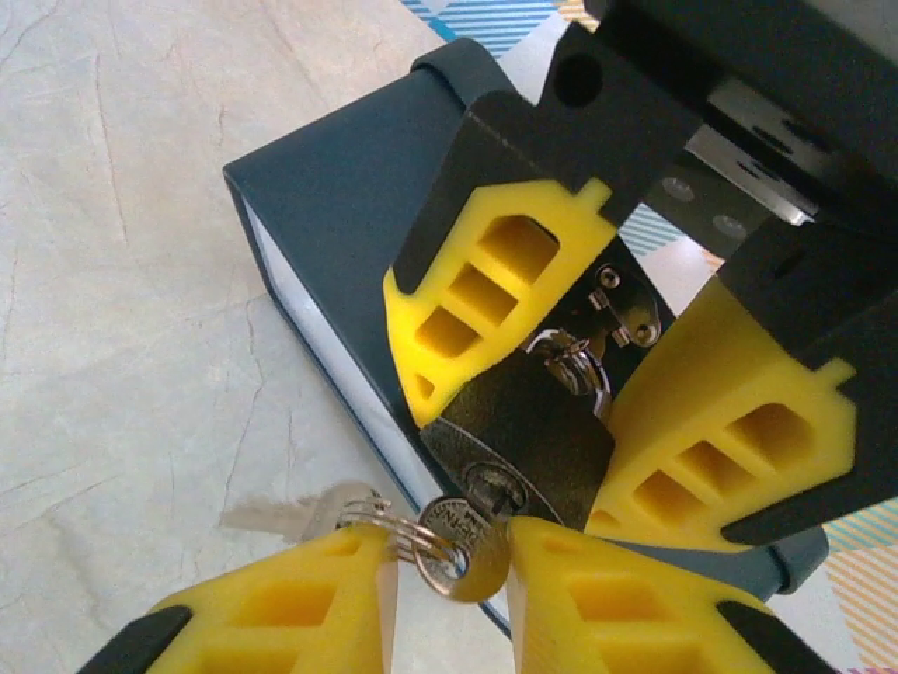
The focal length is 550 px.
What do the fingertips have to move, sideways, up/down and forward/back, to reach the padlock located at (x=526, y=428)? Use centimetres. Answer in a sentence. Your fingertips get to the padlock located at (x=526, y=428) if you move the hand 1.4 centimeters to the right, 1.3 centimeters up and 1.5 centimeters forward.
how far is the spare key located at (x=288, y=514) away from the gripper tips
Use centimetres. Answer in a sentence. The spare key located at (x=288, y=514) lies roughly 13.7 centimeters from the fingertips.
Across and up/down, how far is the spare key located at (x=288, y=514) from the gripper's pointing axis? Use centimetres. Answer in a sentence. Move the gripper 6.1 centimeters to the left and 8.1 centimeters down.
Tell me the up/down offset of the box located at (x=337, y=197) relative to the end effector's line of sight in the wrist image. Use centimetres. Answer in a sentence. To bring the jaws onto the box located at (x=337, y=197) vertically in the wrist view, the gripper should travel 4.4 centimeters up.
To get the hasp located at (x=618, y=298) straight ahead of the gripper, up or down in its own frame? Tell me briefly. The gripper should go up.
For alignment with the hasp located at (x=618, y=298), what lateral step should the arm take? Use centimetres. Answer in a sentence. Compared with the fingertips, the hasp located at (x=618, y=298) sits off to the side by 4.0 centimeters to the right.
